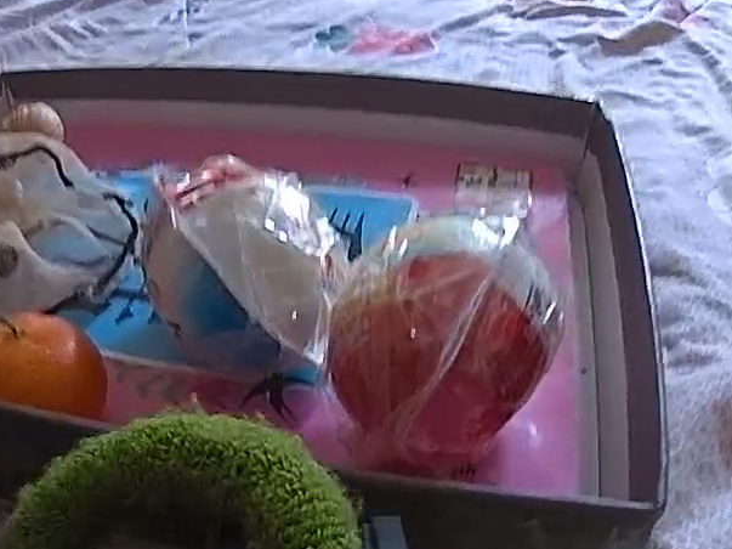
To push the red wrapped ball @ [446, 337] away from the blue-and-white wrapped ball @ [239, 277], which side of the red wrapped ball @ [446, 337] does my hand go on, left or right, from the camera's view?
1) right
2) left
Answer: 2)
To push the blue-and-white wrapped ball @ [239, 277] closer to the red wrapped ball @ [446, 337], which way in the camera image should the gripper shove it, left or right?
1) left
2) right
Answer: 2)
